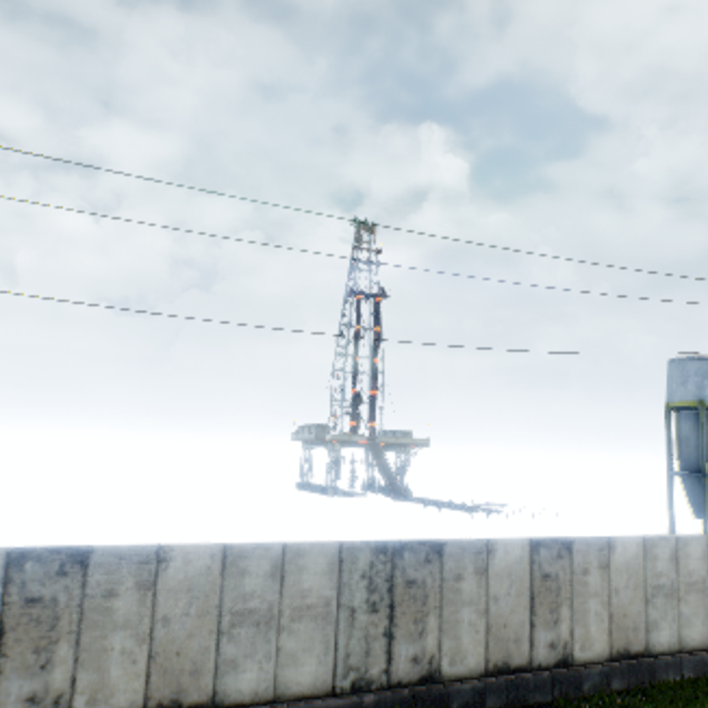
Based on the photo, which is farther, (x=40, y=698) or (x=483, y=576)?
(x=483, y=576)

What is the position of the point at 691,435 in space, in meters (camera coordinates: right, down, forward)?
(22.55, 5.58, 45.44)

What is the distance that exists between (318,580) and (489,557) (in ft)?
13.8

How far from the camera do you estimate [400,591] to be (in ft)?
49.3

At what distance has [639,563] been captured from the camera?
17.8 m

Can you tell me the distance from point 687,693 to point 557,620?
386 cm

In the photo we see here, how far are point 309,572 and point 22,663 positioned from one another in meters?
5.18

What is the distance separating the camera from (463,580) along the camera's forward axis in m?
15.7

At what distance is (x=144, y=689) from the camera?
12.8 m

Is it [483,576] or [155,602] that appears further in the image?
[483,576]

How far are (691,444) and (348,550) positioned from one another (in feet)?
125

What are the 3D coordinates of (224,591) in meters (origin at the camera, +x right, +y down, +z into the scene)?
(-2.41, 4.57, 13.55)

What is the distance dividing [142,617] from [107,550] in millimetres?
1382

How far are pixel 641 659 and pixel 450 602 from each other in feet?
19.5

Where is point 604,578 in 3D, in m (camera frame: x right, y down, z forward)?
(6.32, 5.67, 17.32)

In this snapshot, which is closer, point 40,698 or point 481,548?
point 40,698

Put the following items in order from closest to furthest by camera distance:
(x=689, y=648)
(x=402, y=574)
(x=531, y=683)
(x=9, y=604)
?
(x=9, y=604) → (x=402, y=574) → (x=531, y=683) → (x=689, y=648)

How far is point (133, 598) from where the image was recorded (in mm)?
12888

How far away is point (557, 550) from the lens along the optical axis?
55.2 ft

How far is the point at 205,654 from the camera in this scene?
13290 mm

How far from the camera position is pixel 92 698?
12.5 m

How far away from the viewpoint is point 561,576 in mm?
16791

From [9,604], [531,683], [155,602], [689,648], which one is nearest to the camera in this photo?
[9,604]
